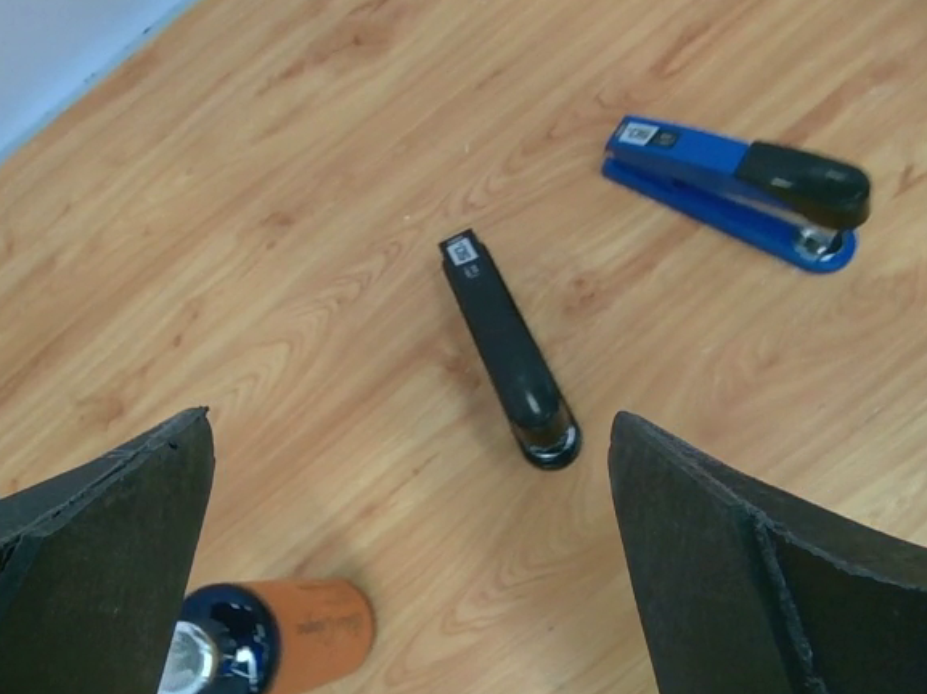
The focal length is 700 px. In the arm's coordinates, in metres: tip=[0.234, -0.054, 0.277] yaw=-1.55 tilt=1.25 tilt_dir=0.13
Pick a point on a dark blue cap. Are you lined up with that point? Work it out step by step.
Dark blue cap: pixel (240, 635)
Spot straight below the gripper: (552, 529)
Error right in the picture: about -0.112 m
Error up in the picture: about -0.052 m
Picture right, in the arm's axes = (cos(yaw), sin(yaw)) = (cos(-1.55), sin(-1.55)) = (0.021, -1.000)
Picture up, in the arm's axes = (-sin(yaw), cos(yaw)) = (1.000, 0.021)
Move = error right * picture right + error up * picture up = -0.112 * (0.021, -1.000) + (-0.052) * (1.000, 0.021) = (-0.054, 0.111) m
Goal = tip + move = (0.234, -0.054) + (-0.054, 0.111) = (0.180, 0.057) m
Distance to move = sqrt((-0.054)^2 + 0.111^2) = 0.123 m
Lined up (within 0.02 m)? 0.123 >= 0.02, so no
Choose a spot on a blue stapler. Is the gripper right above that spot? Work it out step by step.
Blue stapler: pixel (738, 191)
Spot straight below the gripper: (552, 529)
Error right in the picture: about 0.116 m
Error up in the picture: about 0.176 m
Picture right, in the arm's axes = (cos(yaw), sin(yaw)) = (cos(-1.55), sin(-1.55)) = (0.021, -1.000)
Picture up, in the arm's axes = (-sin(yaw), cos(yaw)) = (1.000, 0.021)
Move = error right * picture right + error up * picture up = 0.116 * (0.021, -1.000) + 0.176 * (1.000, 0.021) = (0.178, -0.112) m
Goal = tip + move = (0.234, -0.054) + (0.178, -0.112) = (0.412, -0.166) m
Distance to move = sqrt(0.178^2 + (-0.112)^2) = 0.210 m
Lined up (within 0.02 m)? 0.210 >= 0.02, so no
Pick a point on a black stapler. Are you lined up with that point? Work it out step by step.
Black stapler: pixel (506, 347)
Spot straight below the gripper: (552, 529)
Error right in the picture: about -0.012 m
Error up in the picture: about 0.088 m
Picture right, in the arm's axes = (cos(yaw), sin(yaw)) = (cos(-1.55), sin(-1.55)) = (0.021, -1.000)
Picture up, in the arm's axes = (-sin(yaw), cos(yaw)) = (1.000, 0.021)
Move = error right * picture right + error up * picture up = -0.012 * (0.021, -1.000) + 0.088 * (1.000, 0.021) = (0.088, 0.014) m
Goal = tip + move = (0.234, -0.054) + (0.088, 0.014) = (0.322, -0.040) m
Distance to move = sqrt(0.088^2 + 0.014^2) = 0.089 m
Lined up (within 0.02 m)? 0.089 >= 0.02, so no
